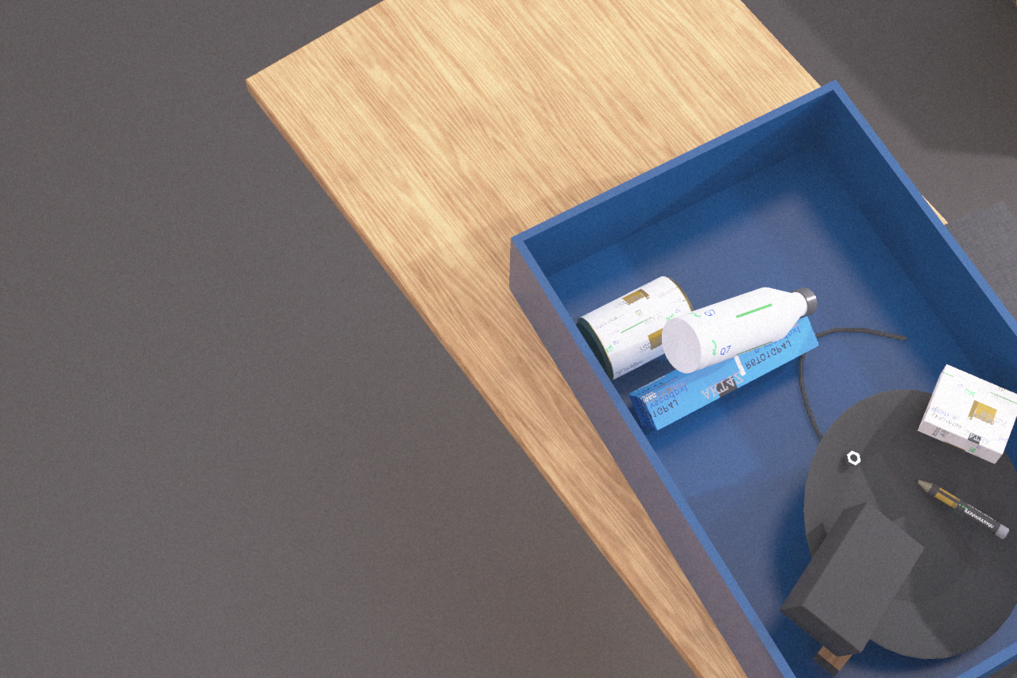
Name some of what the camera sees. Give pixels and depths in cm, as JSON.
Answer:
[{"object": "nut", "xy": [855, 456], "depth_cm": 159.3}]

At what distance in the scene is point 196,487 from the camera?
2.52m

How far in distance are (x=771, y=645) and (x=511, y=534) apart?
1.05m

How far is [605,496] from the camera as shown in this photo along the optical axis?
1661 millimetres

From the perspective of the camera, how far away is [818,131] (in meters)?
1.80

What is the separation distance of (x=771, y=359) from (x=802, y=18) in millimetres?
1386

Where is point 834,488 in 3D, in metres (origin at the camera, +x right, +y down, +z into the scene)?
(0.322, 0.148, 1.583)

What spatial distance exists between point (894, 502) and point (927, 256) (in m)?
0.27

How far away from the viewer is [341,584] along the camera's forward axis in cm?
246.0

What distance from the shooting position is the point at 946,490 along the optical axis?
163.7 centimetres

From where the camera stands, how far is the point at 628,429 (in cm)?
156.4

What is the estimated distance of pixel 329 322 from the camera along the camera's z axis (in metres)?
2.64

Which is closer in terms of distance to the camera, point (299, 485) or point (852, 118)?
point (852, 118)

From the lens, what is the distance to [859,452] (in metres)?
1.60

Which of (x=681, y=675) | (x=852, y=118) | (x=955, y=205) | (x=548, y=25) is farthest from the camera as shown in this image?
(x=955, y=205)

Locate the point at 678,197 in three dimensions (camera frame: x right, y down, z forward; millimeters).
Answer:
(185, -155, 1754)

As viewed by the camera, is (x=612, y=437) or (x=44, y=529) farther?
(x=44, y=529)

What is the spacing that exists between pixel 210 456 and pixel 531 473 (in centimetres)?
51.0
